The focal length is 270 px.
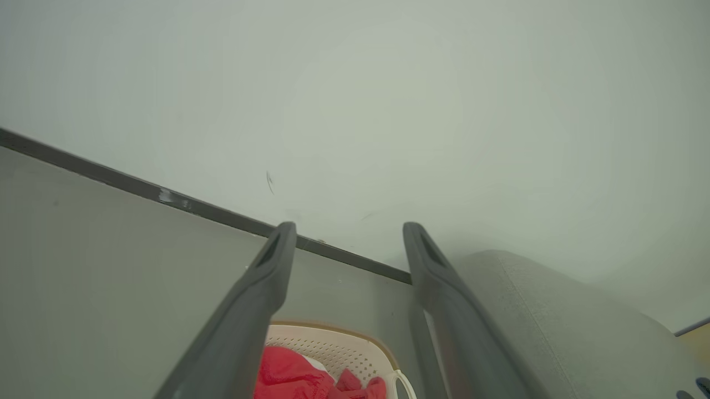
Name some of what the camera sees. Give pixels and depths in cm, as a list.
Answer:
- seat (554, 321): 46.8 cm
- basket (338, 332): 44.8 cm

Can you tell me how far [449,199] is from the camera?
665mm

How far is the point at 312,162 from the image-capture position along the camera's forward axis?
0.578 metres

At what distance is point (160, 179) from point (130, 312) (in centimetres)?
28.2

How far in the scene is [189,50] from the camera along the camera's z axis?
43.2cm

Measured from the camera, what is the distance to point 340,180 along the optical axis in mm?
614

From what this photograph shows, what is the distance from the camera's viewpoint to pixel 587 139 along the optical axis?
57.1 cm

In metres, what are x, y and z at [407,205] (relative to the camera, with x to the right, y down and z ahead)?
(0.132, 0.036, 0.670)

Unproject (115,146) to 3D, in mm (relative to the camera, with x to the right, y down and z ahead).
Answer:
(-479, -90, 527)

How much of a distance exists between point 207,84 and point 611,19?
698 millimetres

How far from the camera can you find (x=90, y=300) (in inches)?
15.60

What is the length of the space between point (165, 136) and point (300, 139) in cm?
26.3

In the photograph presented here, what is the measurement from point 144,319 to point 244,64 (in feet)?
1.467

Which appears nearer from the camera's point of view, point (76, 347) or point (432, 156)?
point (76, 347)

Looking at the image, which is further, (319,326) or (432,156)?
(432,156)

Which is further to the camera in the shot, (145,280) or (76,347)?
(145,280)

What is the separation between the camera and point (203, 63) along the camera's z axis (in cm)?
44.6

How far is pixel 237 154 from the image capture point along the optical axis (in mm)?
558
